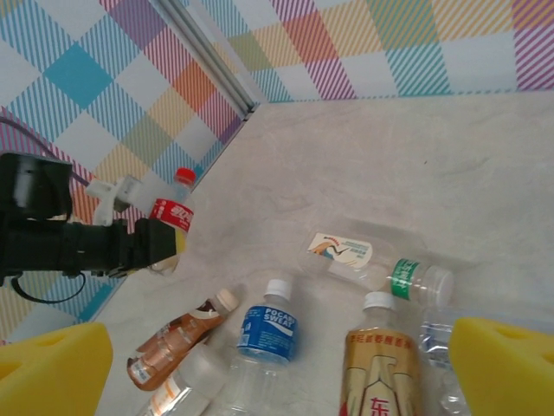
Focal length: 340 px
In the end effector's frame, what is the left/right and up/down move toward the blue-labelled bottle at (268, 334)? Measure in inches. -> 0.3 in to the left, then 8.1 in down.
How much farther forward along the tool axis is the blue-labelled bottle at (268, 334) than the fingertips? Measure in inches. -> 7.8 in.
